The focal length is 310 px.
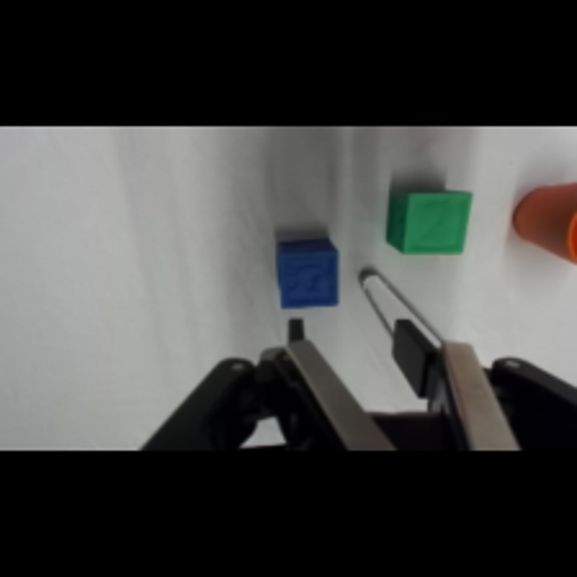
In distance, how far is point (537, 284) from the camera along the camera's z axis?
1.158ft

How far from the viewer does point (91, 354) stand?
366mm

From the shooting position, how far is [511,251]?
339 millimetres

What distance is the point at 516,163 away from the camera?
31.0 centimetres

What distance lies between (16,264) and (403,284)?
41.5 centimetres

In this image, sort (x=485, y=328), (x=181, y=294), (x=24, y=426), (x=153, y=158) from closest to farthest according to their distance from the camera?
(x=153, y=158), (x=181, y=294), (x=485, y=328), (x=24, y=426)

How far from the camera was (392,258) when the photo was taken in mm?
339

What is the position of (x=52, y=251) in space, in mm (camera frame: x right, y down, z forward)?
(-247, -43, 325)

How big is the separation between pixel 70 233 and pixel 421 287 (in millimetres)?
378

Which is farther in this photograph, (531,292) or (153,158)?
(531,292)

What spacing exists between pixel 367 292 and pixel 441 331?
0.11 metres

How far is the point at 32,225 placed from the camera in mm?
316

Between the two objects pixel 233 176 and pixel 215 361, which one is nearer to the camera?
pixel 233 176

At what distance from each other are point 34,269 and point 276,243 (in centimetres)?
25.8

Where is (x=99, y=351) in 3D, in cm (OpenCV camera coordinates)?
(-22.3, 7.0, 36.5)

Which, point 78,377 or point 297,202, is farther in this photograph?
point 78,377

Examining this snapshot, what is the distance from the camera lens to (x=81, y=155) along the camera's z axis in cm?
29.6

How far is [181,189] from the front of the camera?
0.31 meters

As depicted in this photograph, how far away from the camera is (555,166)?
0.31 meters

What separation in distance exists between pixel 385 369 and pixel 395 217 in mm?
188

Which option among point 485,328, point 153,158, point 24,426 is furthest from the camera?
point 24,426

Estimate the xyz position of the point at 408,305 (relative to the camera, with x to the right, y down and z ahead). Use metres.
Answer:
(0.134, 0.014, 0.351)

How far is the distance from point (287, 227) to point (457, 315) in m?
0.22
